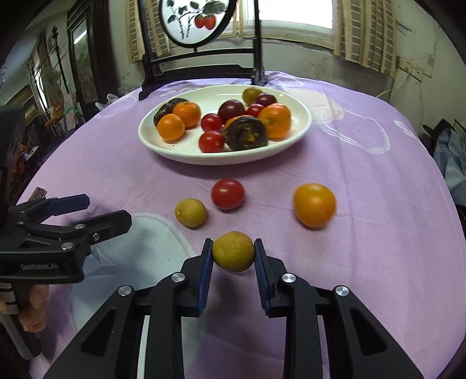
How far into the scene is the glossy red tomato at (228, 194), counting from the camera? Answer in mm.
~153 millimeters.

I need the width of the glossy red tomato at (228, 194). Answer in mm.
~31 millimeters.

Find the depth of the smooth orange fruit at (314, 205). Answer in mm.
~134 millimeters.

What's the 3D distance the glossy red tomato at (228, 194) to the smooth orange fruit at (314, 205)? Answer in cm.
~7.3 centimeters.

